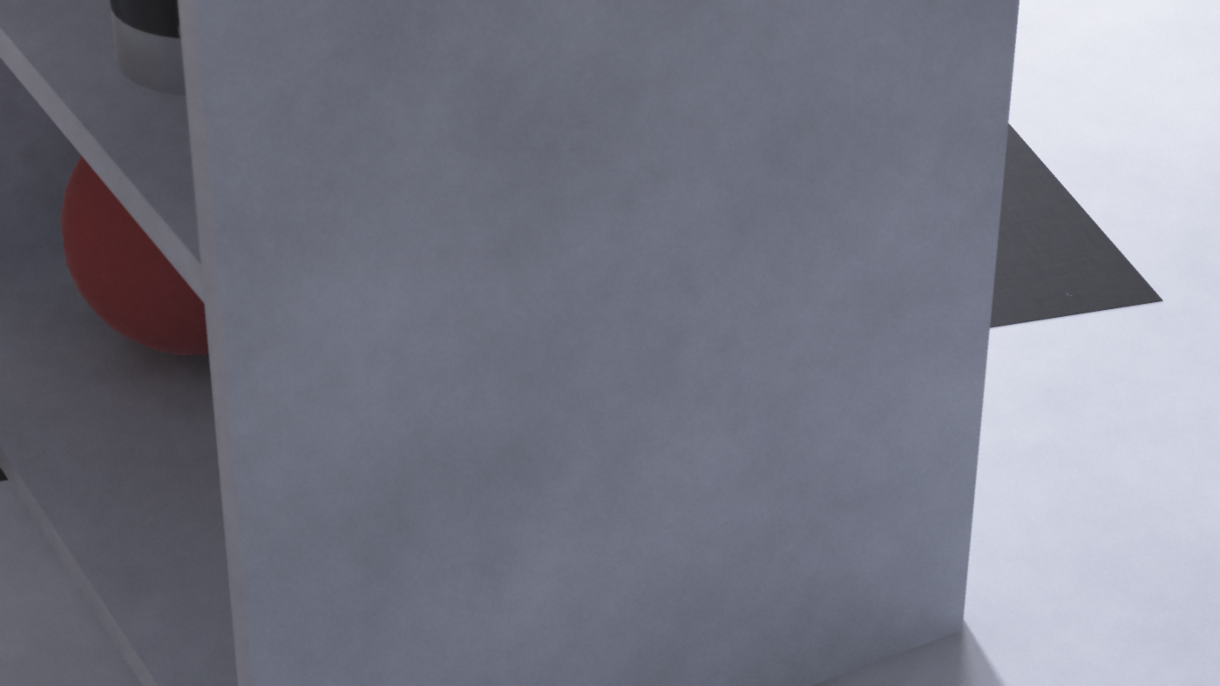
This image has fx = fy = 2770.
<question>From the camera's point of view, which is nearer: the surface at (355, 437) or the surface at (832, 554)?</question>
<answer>The surface at (355, 437)</answer>
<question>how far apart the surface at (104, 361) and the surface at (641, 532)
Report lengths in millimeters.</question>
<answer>240 mm</answer>
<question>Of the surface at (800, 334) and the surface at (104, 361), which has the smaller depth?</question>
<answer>The surface at (800, 334)</answer>
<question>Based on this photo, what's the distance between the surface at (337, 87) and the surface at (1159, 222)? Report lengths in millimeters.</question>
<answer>444 mm</answer>
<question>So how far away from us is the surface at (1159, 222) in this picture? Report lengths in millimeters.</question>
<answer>941 mm</answer>
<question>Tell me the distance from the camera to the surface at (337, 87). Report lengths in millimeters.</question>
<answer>569 mm</answer>
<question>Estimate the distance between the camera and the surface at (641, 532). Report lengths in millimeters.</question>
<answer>674 mm</answer>
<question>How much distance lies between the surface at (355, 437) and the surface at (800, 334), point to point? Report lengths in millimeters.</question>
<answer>118 mm</answer>
